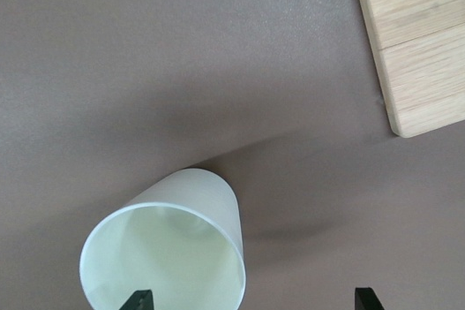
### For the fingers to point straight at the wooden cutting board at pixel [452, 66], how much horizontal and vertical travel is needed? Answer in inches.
right by 4.4, up by 4.5

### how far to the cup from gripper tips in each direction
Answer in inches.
left by 2.2, up by 0.2, forward by 2.4

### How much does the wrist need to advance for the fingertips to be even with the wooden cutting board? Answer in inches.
1.7

